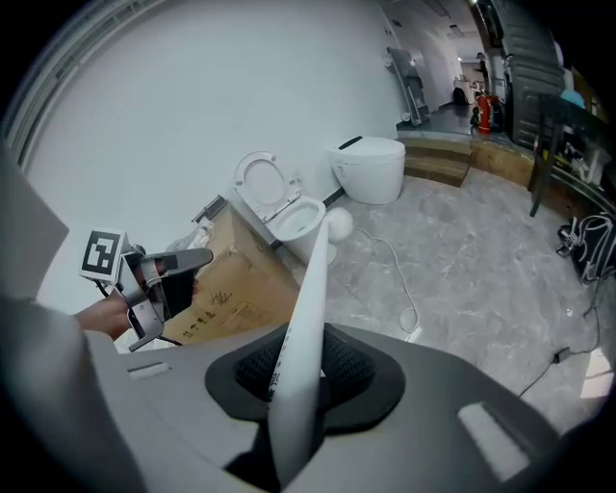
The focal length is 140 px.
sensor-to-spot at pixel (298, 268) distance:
1153 mm.
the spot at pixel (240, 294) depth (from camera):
472 mm.
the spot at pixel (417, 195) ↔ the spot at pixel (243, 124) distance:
1521 mm.
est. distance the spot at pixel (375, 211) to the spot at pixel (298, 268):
815 mm.
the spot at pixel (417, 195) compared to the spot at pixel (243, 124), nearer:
The spot at pixel (243, 124).
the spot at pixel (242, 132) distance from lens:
863 mm.
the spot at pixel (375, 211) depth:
1172 mm.
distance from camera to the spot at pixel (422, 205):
969 mm.
